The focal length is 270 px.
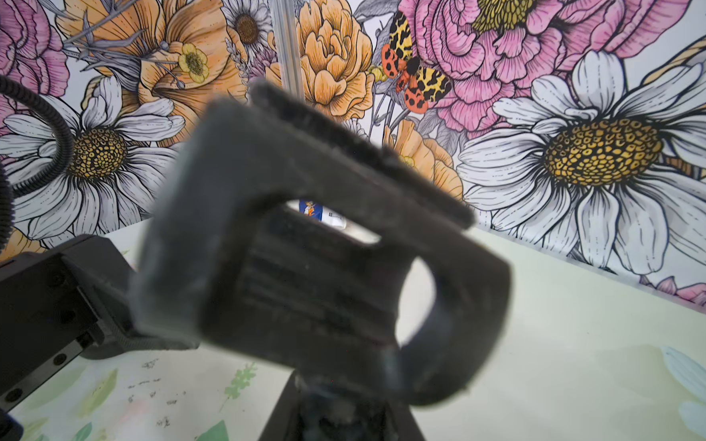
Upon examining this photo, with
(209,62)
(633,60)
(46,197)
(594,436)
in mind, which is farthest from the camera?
(209,62)

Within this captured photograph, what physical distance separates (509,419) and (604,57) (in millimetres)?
366

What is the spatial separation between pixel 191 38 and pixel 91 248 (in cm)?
56.1

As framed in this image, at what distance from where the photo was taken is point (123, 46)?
0.465 m

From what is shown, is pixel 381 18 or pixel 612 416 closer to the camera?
pixel 612 416

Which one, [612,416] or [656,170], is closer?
[612,416]

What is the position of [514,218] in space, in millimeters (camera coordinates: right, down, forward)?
(262, -1, 452)

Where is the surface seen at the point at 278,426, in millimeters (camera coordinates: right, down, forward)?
(-18, 47, 63)

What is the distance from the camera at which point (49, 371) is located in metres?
0.129

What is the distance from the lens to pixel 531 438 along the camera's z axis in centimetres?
21.3

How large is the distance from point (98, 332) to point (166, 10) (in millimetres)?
577

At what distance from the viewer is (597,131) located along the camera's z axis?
342 millimetres

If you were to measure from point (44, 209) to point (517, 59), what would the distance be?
793mm

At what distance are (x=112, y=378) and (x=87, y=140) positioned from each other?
16.77 inches

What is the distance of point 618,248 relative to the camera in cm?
37.1

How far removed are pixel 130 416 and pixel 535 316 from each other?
418mm

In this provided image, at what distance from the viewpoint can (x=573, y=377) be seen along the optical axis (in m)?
0.251

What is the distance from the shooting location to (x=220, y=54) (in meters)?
0.573

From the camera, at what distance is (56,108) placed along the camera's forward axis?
429mm

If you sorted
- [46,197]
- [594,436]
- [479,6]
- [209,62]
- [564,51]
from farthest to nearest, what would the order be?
[209,62], [46,197], [479,6], [564,51], [594,436]

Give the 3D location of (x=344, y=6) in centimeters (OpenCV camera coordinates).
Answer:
(-1.8, -38.0, 52.5)

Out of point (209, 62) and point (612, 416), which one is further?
point (209, 62)

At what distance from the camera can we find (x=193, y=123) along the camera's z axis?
1.763 feet
